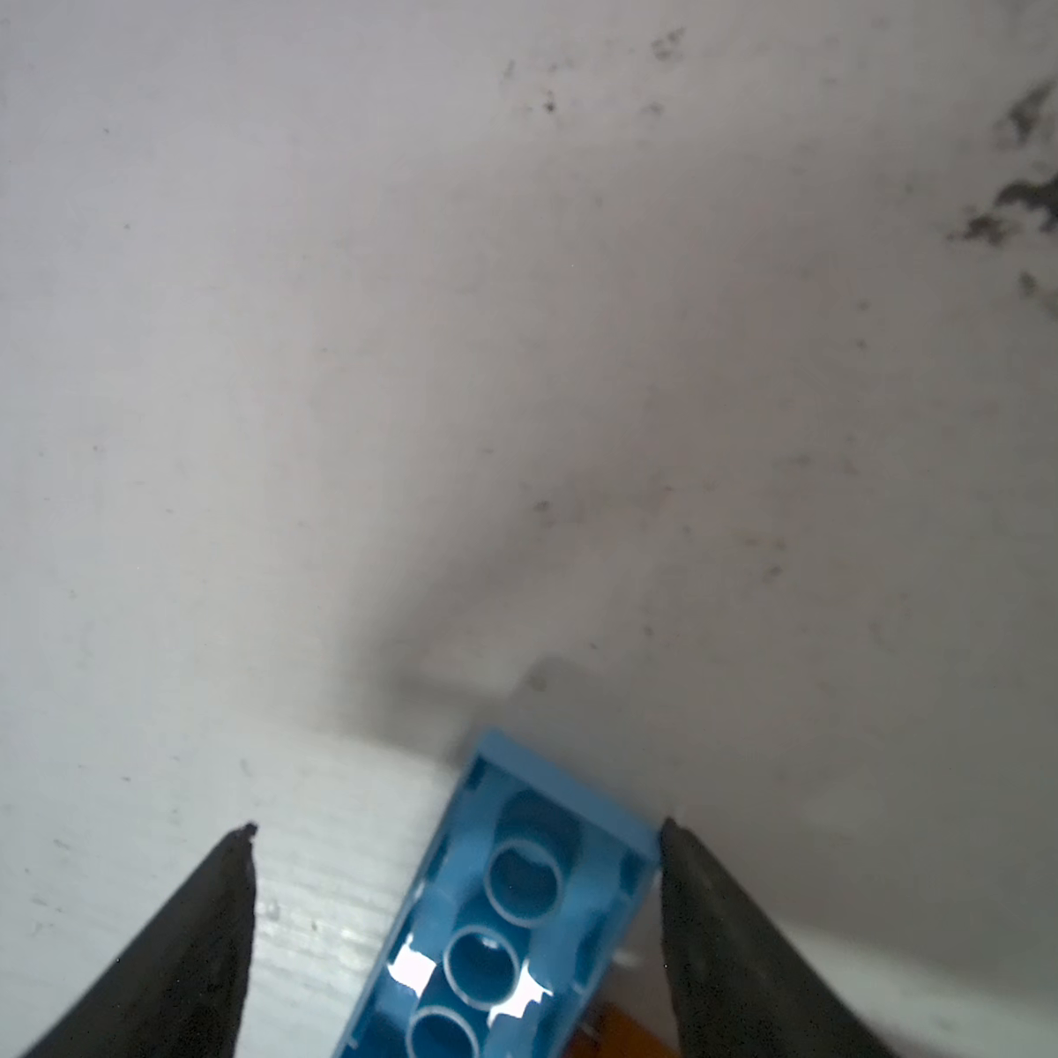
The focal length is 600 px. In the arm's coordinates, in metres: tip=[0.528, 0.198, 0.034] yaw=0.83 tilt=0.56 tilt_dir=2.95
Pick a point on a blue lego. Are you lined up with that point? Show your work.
Blue lego: pixel (541, 865)
Going straight down, the gripper lands at: (453, 857)
Gap right in the image ≈ 0.014 m
Gap up in the image ≈ 0.001 m
Image right, in the arm's axes = (cos(yaw), sin(yaw)) = (cos(0.83), sin(0.83)) = (0.675, 0.738)
Image up, in the arm's axes = (-sin(yaw), cos(yaw)) = (-0.738, 0.675)
Move = gap right × image right + gap up × image up = 0.014 × (0.675, 0.738) + 0.001 × (-0.738, 0.675) = (0.009, 0.011) m
New position = tip + move = (0.528, 0.198) + (0.009, 0.011) = (0.537, 0.209) m
Distance to move = √(0.009² + 0.011²) = 0.014 m
Lined up (within 0.02 m)? 0.014 < 0.02, so yes
